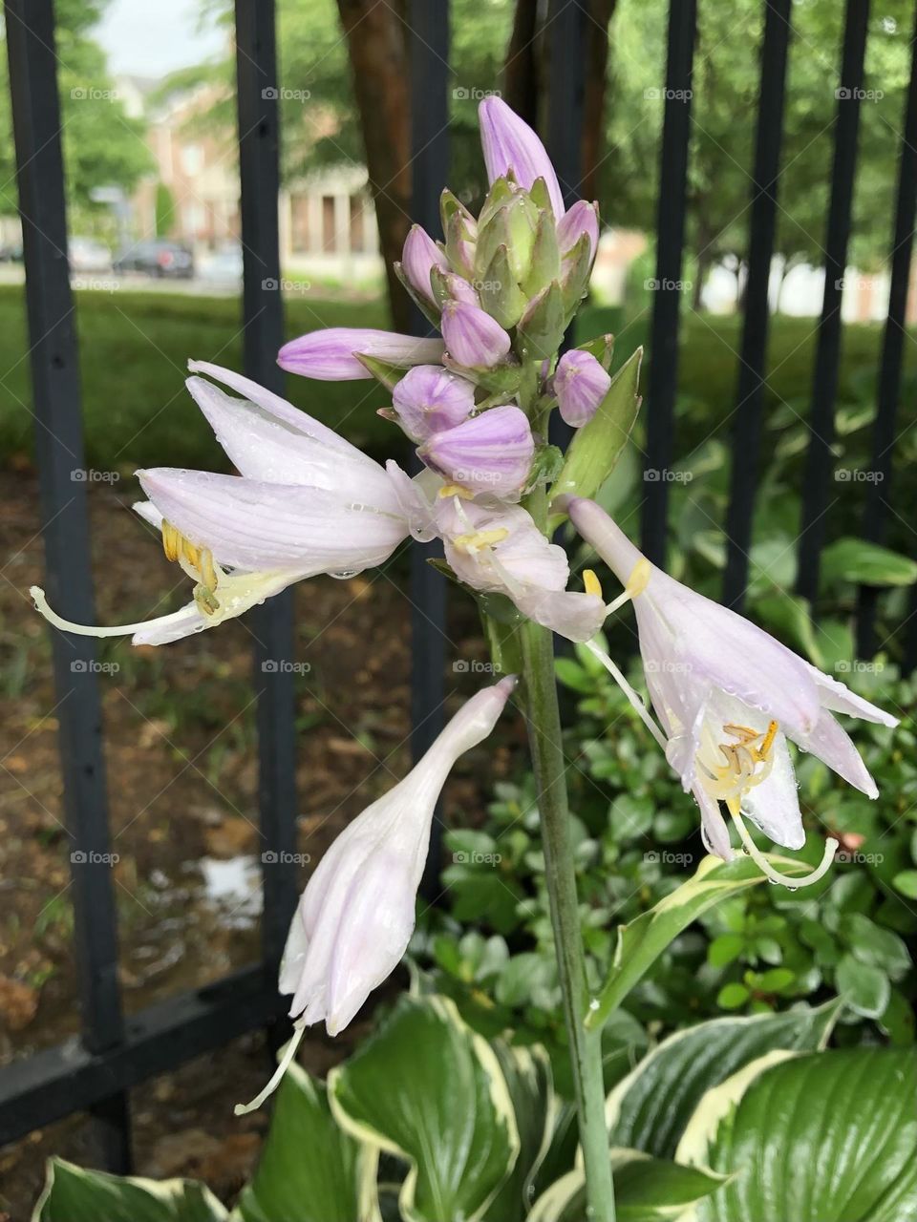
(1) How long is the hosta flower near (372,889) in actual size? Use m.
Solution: 0.063 meters.
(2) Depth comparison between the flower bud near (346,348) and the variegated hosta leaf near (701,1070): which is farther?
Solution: The variegated hosta leaf.
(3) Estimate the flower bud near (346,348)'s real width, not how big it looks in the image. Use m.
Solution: 0.007 meters.
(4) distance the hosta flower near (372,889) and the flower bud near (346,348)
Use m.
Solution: 0.068 meters.
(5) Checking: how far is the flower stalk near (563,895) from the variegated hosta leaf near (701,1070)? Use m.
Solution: 0.107 meters.
